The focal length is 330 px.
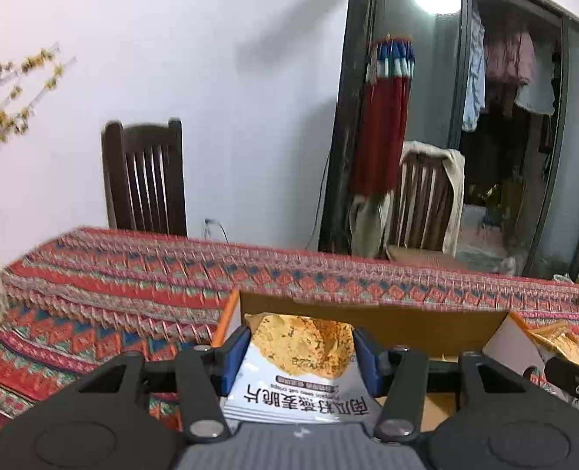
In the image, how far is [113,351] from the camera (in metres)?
0.30

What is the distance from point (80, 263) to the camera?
0.47 m

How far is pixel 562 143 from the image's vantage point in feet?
5.50

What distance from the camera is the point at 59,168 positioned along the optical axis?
54.5 cm

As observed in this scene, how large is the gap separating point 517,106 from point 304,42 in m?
2.47

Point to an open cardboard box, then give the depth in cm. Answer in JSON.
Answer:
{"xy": [373, 312], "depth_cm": 32.6}

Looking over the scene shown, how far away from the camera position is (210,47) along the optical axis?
1.24 meters

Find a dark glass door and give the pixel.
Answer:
(503, 116)

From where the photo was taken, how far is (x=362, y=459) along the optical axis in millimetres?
48

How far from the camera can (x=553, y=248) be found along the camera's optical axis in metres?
1.96

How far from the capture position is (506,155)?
125.27 inches

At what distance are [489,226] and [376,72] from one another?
2958mm

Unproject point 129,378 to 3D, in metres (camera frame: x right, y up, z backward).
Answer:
(-0.045, -0.039, -0.075)

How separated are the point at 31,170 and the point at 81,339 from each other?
1.239 feet

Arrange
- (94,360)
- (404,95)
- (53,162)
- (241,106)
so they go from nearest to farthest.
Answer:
1. (94,360)
2. (53,162)
3. (404,95)
4. (241,106)

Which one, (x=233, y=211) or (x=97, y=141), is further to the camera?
(x=233, y=211)

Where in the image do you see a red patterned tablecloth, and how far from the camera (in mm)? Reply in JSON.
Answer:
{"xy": [133, 277], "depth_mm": 459}

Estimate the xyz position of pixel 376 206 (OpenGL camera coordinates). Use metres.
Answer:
(0.406, 0.139, -1.493)

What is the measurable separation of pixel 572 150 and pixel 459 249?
158.1cm

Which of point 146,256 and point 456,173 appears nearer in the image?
point 146,256
